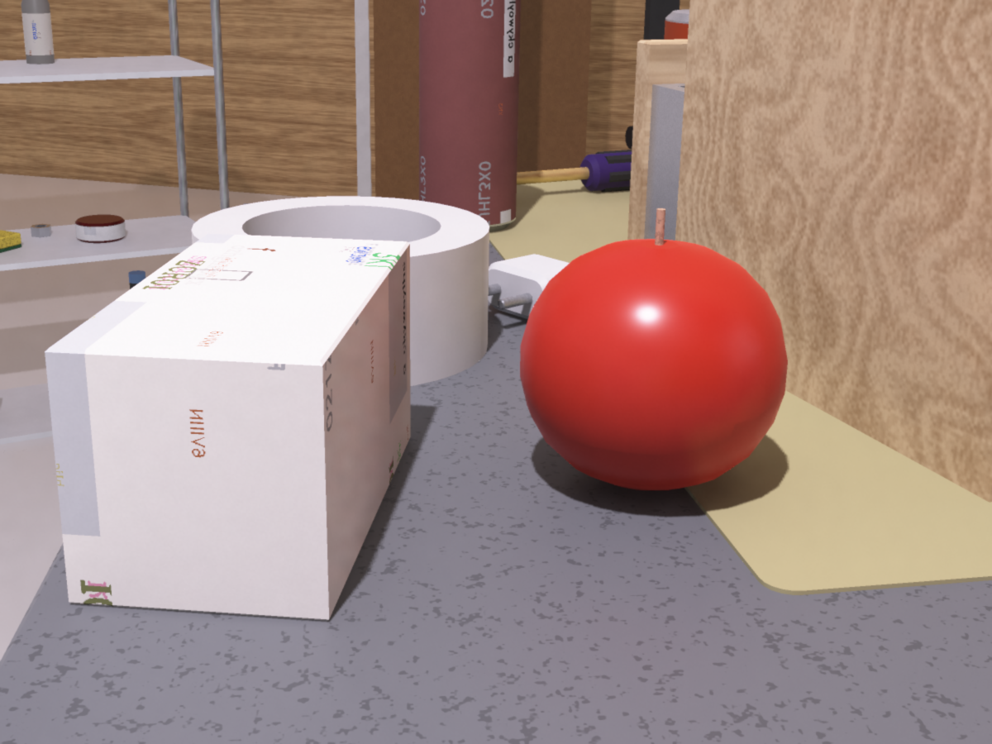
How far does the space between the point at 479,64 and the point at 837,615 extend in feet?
1.39

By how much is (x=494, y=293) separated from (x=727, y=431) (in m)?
0.22

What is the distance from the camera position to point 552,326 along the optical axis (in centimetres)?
36.9

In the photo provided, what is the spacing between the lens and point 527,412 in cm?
45.7

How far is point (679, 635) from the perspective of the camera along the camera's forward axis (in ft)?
1.03

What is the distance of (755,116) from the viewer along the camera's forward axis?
478mm

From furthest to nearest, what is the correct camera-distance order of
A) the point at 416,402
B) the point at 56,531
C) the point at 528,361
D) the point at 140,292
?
the point at 56,531
the point at 416,402
the point at 528,361
the point at 140,292

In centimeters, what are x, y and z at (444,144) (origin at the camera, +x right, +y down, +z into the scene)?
(-2.7, -11.9, 69.4)

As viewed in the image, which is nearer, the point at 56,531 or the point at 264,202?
the point at 264,202

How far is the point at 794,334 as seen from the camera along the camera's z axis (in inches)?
18.51

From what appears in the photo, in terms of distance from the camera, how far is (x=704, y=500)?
38.6 cm

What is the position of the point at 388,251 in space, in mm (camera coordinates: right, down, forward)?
(-32, -36, 397)

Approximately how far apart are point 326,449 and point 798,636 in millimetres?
120

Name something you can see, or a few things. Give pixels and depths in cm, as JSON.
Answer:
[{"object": "screwdriver", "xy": [591, 172], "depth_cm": 81.4}]

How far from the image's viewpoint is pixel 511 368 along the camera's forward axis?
0.50m

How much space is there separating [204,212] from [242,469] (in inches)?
153.09

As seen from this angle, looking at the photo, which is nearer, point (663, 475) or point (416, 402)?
point (663, 475)

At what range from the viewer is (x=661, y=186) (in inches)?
23.04
